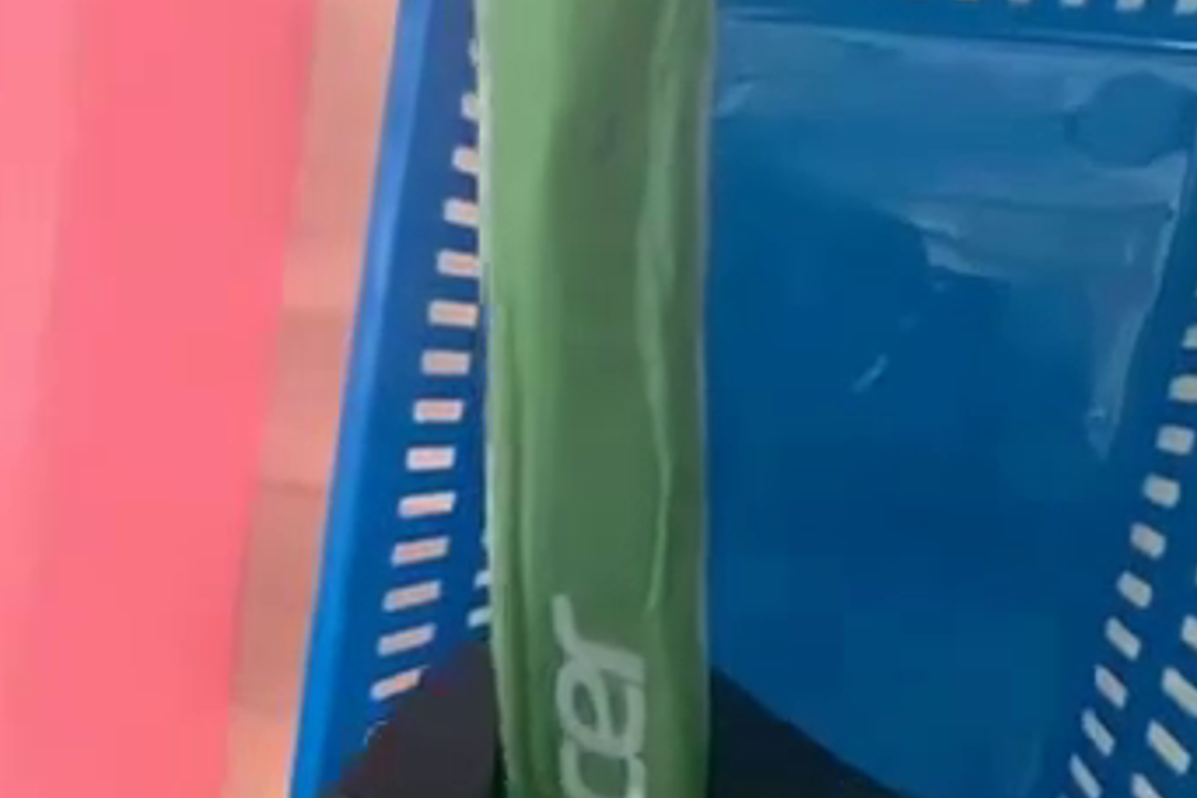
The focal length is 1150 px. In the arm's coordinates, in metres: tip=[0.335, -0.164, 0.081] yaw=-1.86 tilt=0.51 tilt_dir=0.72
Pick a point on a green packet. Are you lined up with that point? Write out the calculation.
Green packet: at (589, 586)
Going straight down, the gripper lands at: (798, 588)
Error right in the picture ≈ 0.010 m, ignoring height (the point only appears left of the landing spot because of the viewpoint)
Error up in the picture ≈ 0.019 m
Picture right, in the arm's axes = (cos(yaw), sin(yaw)) = (cos(-1.86), sin(-1.86)) = (-0.285, -0.958)
Picture up, in the arm's axes = (-sin(yaw), cos(yaw)) = (0.958, -0.285)
Move = error right * picture right + error up * picture up = 0.010 * (-0.285, -0.958) + 0.019 * (0.958, -0.285) = (0.015, -0.015) m
New position = tip + move = (0.335, -0.164) + (0.015, -0.015) = (0.350, -0.179) m
Length of the move = sqrt(0.015^2 + (-0.015)^2) = 0.021 m
Lined up (within 0.02 m)? 0.021 >= 0.02, so no
